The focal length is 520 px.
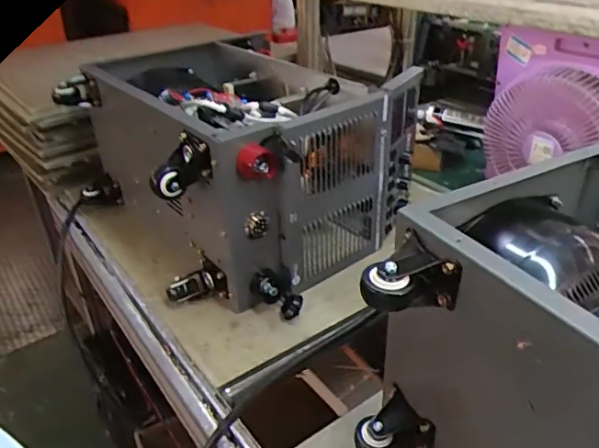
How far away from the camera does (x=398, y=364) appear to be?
59.9 centimetres

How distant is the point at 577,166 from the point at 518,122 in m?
0.333

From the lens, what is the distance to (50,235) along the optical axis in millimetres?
2252

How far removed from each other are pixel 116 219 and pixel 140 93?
0.977 feet

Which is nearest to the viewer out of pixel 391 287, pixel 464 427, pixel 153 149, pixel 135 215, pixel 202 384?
pixel 391 287

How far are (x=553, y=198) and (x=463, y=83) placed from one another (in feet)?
3.527

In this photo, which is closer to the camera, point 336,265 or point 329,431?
point 329,431

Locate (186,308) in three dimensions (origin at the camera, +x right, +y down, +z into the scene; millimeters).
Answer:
(-176, 132, 813)

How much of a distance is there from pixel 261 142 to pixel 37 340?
1585 millimetres

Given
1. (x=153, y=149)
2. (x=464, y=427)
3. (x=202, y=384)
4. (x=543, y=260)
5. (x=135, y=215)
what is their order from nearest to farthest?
(x=543, y=260)
(x=464, y=427)
(x=202, y=384)
(x=153, y=149)
(x=135, y=215)

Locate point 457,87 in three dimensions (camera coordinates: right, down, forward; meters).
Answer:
(0.488, -0.420, 1.610)

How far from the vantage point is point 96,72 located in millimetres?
930

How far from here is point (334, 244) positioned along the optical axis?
975 millimetres

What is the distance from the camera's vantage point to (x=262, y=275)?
785 mm

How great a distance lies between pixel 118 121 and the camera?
3.070 feet

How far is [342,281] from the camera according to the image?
33.93 inches

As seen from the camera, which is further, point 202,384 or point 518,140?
point 518,140

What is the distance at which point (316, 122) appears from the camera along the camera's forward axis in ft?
2.327

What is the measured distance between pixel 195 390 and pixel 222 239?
8.81 inches

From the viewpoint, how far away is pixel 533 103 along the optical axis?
0.885 meters

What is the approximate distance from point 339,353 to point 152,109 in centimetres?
57.8

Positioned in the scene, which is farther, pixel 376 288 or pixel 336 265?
pixel 336 265

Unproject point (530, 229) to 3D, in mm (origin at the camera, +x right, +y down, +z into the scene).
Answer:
(229, 6, 519)
